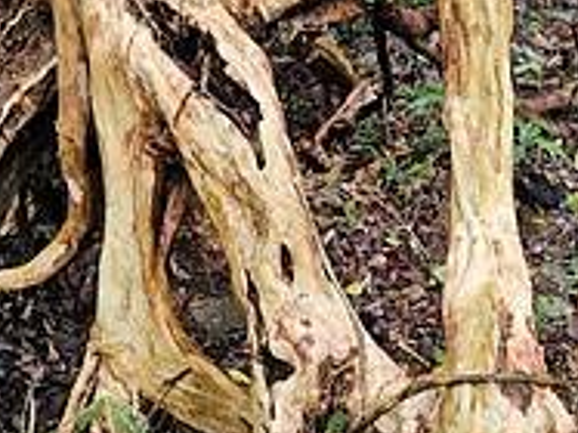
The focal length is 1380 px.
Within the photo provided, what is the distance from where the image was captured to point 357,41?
5.84m

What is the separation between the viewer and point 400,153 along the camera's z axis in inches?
202

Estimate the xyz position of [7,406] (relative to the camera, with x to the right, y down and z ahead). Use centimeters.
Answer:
(-73, 50, 367)

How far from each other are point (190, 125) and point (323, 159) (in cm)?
189

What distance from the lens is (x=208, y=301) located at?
13.7 ft

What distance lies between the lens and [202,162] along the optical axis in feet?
10.2

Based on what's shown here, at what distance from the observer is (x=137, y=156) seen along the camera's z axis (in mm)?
3306

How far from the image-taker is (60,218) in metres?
4.13

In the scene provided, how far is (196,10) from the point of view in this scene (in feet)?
10.9

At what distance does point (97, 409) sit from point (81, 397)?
5.0 inches

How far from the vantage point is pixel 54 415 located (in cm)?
363

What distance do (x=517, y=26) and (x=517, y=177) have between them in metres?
1.45

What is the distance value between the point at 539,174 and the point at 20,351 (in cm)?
199

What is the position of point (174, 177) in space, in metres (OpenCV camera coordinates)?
(-0.27, -0.09, 3.38)

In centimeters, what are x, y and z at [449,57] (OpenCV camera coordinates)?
(39, -38, 331)

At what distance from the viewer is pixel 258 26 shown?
374 cm

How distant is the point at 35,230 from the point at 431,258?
4.15 feet

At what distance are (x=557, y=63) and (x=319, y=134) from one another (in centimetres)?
135
